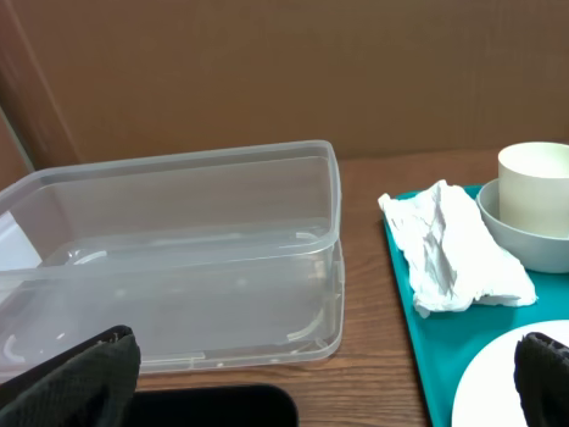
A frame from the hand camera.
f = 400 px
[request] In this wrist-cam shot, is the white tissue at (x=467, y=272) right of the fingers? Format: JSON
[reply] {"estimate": true}
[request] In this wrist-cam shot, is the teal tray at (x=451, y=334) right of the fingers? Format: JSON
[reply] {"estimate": true}
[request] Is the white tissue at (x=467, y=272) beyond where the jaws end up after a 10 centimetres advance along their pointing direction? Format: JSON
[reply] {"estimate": true}
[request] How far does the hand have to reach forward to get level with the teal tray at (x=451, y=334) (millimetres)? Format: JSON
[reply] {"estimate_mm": 155}
